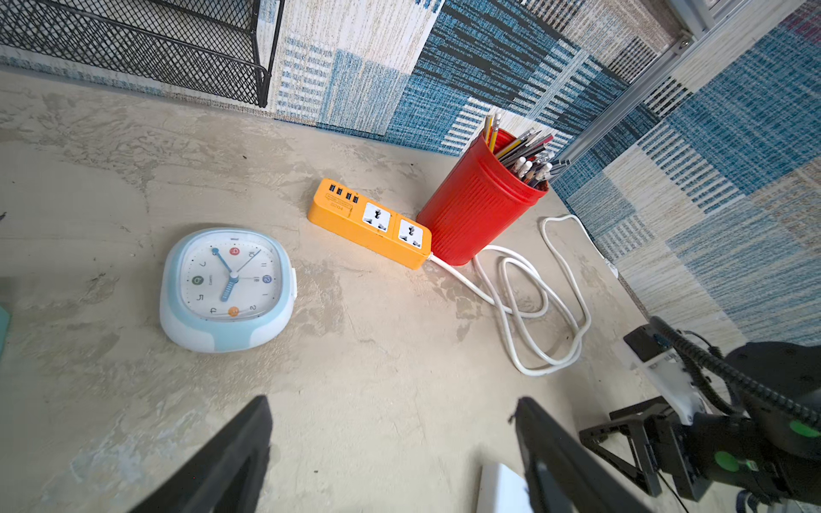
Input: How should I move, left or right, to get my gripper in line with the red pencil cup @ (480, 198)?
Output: Easy: right.
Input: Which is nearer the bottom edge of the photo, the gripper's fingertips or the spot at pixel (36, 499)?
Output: The spot at pixel (36, 499) is nearer the bottom of the photo than the gripper's fingertips.
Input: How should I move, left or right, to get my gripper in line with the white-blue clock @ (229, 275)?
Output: Easy: left.
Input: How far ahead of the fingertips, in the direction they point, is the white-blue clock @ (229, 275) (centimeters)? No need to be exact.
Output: The white-blue clock @ (229, 275) is 14cm ahead.
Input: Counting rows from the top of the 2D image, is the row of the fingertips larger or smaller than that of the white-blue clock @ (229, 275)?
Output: The row number is larger for the fingertips.
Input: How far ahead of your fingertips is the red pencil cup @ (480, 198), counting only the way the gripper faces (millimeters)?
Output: 273mm or so.
